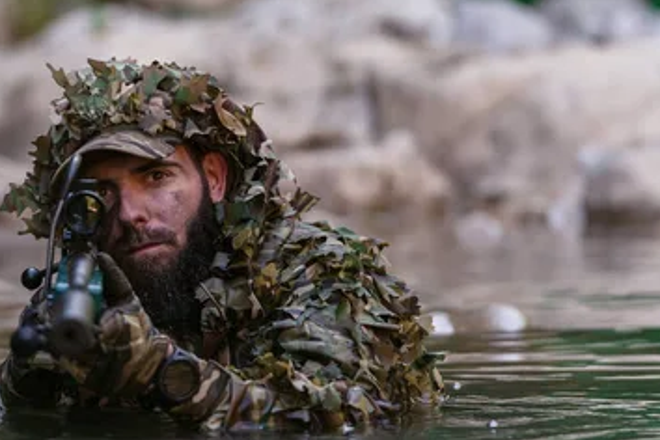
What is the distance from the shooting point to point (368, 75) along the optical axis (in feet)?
64.4

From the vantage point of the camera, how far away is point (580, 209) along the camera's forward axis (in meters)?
16.5

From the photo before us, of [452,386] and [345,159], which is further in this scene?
[345,159]

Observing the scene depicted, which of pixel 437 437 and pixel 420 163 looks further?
pixel 420 163

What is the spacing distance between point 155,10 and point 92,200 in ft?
64.8

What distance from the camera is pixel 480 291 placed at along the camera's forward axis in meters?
10.1

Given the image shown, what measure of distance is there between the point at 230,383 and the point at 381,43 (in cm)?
1558

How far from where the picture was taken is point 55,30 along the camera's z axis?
22975mm

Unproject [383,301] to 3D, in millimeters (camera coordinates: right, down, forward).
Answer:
(153, 234, 5327)

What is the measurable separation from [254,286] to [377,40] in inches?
604

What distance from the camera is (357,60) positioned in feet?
64.9

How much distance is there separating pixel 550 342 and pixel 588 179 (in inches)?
351

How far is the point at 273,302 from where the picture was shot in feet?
17.3

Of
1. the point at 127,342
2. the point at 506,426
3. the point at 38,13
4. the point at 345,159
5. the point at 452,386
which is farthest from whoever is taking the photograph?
the point at 38,13

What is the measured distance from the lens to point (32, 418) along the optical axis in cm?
522

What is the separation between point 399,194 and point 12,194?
1253 centimetres

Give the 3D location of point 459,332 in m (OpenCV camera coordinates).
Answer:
(0.56, 0.49, 8.05)

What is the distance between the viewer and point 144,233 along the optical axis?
499 cm

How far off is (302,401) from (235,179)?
752 mm

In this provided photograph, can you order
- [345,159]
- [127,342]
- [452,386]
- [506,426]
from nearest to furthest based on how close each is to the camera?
[127,342]
[506,426]
[452,386]
[345,159]

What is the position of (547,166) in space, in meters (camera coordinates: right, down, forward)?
(2.11, -0.52, 18.00)

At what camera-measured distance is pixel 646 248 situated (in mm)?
13382

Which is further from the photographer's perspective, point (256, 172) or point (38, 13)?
point (38, 13)
